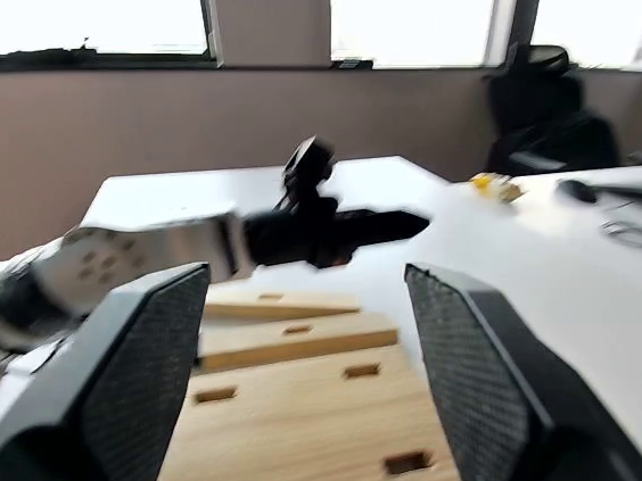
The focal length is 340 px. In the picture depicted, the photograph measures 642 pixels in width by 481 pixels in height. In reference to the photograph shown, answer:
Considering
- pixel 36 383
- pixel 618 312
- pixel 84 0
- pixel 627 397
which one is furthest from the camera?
pixel 84 0

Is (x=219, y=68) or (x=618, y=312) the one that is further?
(x=219, y=68)

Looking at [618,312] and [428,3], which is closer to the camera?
[618,312]

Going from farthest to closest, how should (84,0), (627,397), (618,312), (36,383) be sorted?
(84,0)
(618,312)
(627,397)
(36,383)

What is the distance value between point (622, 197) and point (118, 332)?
39.29 inches

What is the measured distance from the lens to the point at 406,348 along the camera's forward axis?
374 mm

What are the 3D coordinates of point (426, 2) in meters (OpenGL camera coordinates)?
(0.465, 1.048, -1.580)

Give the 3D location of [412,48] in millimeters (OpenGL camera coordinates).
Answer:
(422, 884, -1640)

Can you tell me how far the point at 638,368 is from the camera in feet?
1.166

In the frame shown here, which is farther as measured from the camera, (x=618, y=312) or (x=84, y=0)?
(x=84, y=0)

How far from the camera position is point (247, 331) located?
0.369 m

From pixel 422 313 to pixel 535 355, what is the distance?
35 mm

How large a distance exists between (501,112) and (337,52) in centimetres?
76.4

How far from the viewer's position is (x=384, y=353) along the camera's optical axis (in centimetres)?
33.6

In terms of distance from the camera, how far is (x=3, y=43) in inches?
46.52

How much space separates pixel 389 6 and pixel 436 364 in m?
1.800

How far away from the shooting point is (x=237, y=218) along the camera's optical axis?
0.775ft

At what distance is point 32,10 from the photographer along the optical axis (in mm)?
1167

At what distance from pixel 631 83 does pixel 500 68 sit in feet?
2.934

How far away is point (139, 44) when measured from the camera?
1307mm

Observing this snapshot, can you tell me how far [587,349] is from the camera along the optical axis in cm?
37.8

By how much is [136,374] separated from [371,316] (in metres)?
0.337

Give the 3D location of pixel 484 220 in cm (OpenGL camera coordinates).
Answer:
(30.5, 3.8, -65.3)
